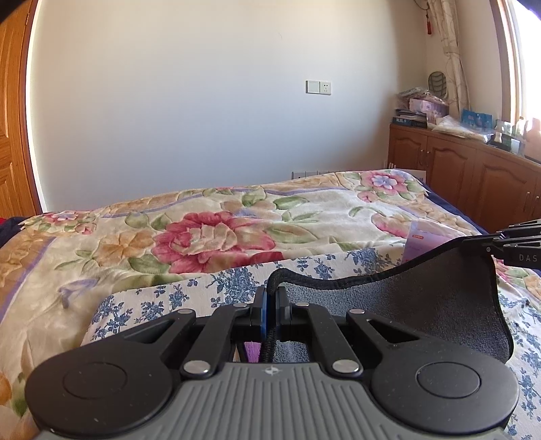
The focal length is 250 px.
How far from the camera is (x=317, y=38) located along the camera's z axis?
1.223m

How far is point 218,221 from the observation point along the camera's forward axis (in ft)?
1.995

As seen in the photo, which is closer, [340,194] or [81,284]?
[81,284]

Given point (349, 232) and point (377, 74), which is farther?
point (377, 74)

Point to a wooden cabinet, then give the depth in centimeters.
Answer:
(473, 176), 99.7 centimeters

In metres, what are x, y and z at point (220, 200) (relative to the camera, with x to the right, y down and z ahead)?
(-0.150, -0.099, 0.704)

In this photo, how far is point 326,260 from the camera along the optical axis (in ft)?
1.365

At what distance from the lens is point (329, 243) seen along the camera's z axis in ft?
1.585

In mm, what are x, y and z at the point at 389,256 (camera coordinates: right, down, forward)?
(213, 40, 427)

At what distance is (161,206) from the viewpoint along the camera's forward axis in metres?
0.679

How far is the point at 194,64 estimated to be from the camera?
3.772 feet

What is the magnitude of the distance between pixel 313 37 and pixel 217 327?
173.0cm

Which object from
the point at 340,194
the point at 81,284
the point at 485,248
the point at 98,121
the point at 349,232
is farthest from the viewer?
the point at 98,121

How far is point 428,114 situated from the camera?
4.186 feet

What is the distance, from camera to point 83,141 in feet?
3.737

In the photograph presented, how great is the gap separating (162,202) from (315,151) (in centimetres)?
114.7

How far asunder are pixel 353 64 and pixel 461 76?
2.546 feet

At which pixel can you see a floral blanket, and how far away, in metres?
(210, 234), 0.559 metres

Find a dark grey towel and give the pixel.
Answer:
[440, 305]

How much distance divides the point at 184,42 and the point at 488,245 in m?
1.597
